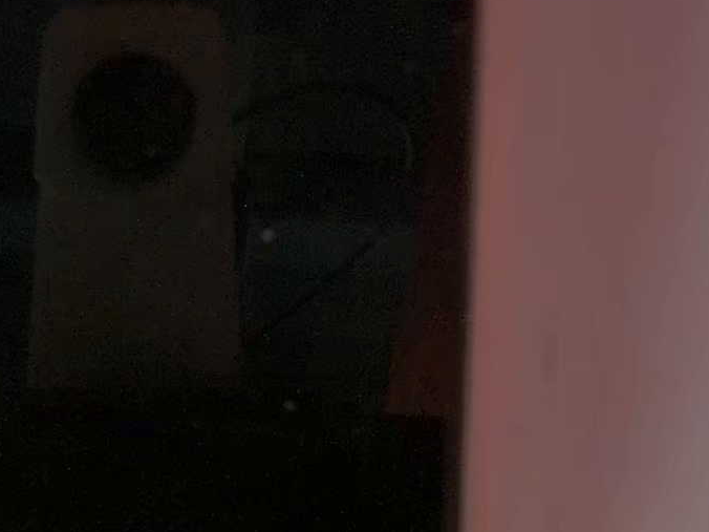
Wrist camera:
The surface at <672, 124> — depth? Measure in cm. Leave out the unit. 9.4
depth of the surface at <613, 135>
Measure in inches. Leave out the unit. 3.6
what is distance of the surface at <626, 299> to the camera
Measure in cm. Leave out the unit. 9.7
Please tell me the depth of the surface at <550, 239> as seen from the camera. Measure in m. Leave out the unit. 0.093
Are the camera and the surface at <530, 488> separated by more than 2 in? Yes.
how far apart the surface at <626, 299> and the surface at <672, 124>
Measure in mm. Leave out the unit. 18
